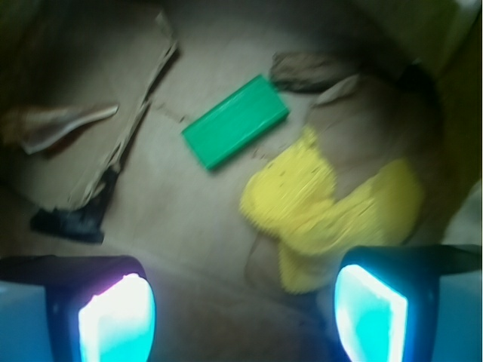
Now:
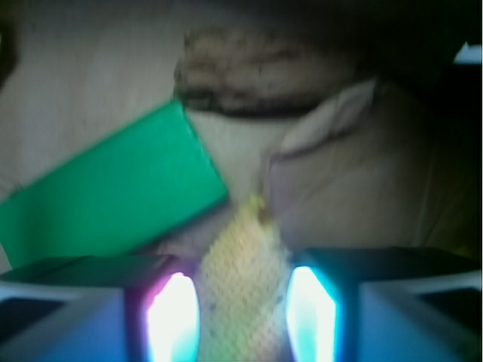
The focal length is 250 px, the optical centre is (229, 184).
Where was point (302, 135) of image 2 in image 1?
[326, 96]
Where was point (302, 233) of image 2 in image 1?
[324, 146]
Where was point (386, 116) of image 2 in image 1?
[370, 89]
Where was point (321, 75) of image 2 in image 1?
[339, 68]
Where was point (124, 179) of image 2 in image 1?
[245, 113]
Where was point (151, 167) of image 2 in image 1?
[257, 108]
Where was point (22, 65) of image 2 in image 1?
[184, 56]
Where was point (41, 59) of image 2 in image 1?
[195, 54]
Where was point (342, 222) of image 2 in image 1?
[345, 141]
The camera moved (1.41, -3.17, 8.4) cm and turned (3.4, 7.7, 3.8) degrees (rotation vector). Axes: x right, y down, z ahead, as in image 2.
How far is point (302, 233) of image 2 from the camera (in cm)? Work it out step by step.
Match in image 1: (324, 146)
Lens distortion: small
Without the rotation = (324, 146) rotated by (-3.4, -7.7, -3.8) degrees = (285, 157)
Shift in y = 157 - 233 = -76 px
Pixels from centre = 157 - 184 = -27 px
Depth = (focal length * move down - pixels from centre * move ahead) / shift = (250 * (-3.17) - (-27) * 8.4) / (-76) = (-792.5 - (-226.8)) / (-76) = -565.7 / (-76) = 7.4 cm
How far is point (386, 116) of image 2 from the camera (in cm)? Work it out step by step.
Match in image 1: (370, 89)
Lens distortion: too large to triangulate
Depth by eye ~ 6.8 cm
